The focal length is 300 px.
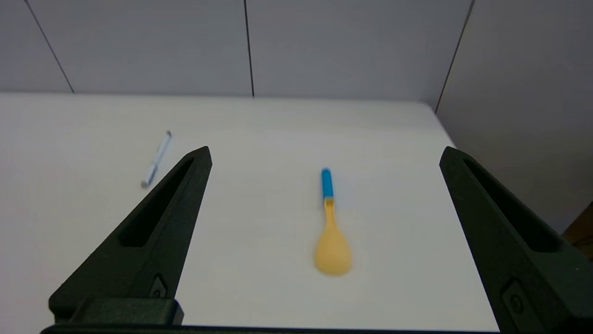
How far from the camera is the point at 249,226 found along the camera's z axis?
39.0cm

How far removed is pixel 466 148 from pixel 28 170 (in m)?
0.857

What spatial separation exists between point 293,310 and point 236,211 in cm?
15.7

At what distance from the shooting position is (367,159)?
49.3 centimetres

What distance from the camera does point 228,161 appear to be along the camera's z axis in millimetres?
496

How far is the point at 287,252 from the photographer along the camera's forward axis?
358mm

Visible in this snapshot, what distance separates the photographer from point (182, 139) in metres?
0.545

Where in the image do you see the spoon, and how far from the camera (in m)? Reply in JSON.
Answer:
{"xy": [330, 228], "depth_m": 0.380}

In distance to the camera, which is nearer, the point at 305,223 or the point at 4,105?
the point at 305,223

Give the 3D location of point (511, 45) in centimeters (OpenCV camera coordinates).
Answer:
(39.4, -22.4, 54.6)

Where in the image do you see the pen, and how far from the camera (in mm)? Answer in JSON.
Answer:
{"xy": [157, 159], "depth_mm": 494}

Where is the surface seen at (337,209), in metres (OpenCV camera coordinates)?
(0.055, 0.058, 0.411)

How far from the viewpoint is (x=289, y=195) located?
1.419 ft

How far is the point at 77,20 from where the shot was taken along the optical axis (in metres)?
0.584

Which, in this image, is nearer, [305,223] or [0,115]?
[305,223]

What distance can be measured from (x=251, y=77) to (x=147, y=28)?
0.219 metres

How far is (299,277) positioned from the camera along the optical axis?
0.334m

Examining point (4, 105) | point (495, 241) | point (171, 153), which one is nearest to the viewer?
point (495, 241)

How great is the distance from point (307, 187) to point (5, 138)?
579mm
